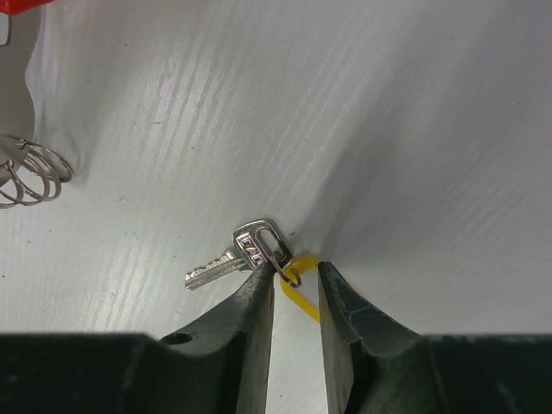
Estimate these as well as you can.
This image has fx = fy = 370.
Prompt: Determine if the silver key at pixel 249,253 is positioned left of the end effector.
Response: yep

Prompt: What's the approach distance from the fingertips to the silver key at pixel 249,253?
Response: 0.3 inches

